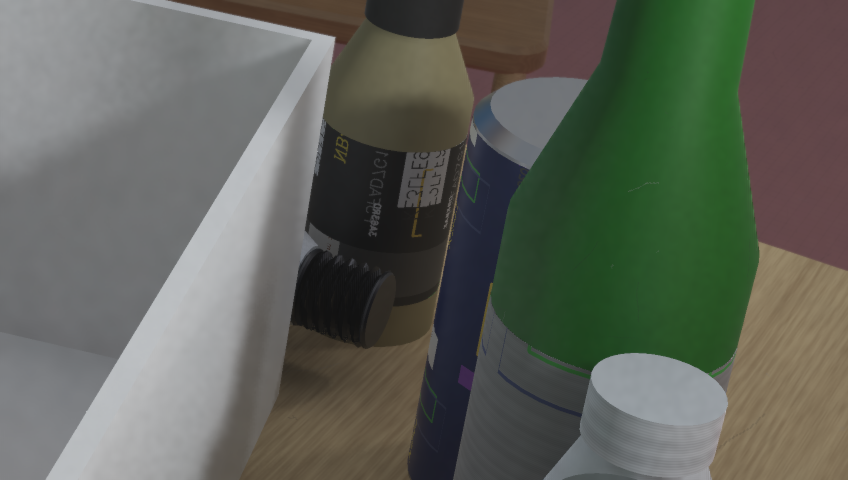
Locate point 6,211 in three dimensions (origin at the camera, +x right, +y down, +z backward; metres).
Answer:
(-0.126, -0.009, -0.725)

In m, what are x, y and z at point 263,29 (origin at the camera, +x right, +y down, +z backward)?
(-0.046, -0.060, -0.686)

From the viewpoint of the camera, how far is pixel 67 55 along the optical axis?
700mm

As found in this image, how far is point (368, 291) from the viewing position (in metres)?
0.74

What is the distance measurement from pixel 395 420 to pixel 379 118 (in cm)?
9.3

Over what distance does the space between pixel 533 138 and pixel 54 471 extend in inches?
8.49

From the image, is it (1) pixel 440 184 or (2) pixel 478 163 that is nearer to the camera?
(2) pixel 478 163

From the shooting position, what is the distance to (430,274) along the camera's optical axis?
30.64 inches

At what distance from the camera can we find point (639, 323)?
21.34 inches

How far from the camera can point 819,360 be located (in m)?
0.82

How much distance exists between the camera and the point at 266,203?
0.63m

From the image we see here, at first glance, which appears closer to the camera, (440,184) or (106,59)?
(106,59)

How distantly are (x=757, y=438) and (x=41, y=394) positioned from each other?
0.23 metres

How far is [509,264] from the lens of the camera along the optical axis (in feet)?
1.83

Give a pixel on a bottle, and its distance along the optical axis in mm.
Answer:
(394,152), 748 mm

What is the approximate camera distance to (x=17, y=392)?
71.3 cm

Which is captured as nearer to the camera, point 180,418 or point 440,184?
point 180,418
